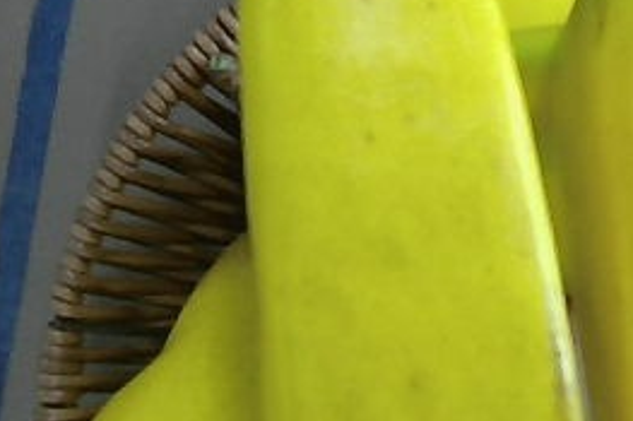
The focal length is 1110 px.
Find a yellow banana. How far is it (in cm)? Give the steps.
Position in the image: (419, 364)
Opposite edges: (252, 235), (545, 213)
Span in pixels = √((545 − 252)² + (235 − 213)²) = 294 px
Physical span ≈ 3.7 cm
Depth = focal length × physical span ÷ span in pixels = 1110 × 3.7 ÷ 294 = 14.0 cm
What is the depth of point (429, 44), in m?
0.138
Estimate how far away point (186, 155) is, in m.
0.243
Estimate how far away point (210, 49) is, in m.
0.233
